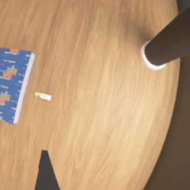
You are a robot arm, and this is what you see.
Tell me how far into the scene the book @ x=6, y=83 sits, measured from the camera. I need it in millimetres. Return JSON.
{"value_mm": 354}
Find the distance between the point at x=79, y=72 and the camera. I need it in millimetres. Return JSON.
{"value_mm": 400}
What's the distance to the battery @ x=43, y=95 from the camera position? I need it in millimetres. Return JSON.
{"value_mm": 377}
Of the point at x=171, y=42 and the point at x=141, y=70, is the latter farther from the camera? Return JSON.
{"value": true}
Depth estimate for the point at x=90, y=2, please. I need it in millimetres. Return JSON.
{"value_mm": 415}
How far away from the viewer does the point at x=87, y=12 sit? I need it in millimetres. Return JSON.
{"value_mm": 412}
